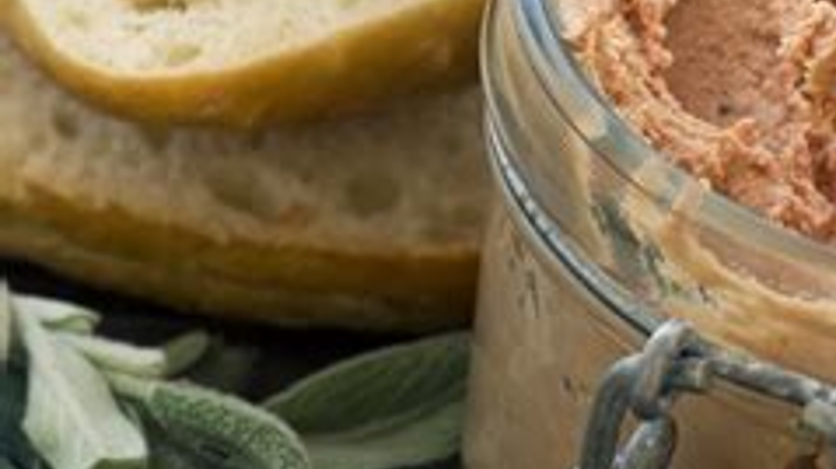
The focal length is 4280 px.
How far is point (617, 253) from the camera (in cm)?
38.6
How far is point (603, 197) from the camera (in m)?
0.386
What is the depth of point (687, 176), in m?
0.381
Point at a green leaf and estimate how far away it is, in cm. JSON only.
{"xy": [379, 411], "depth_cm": 44.7}
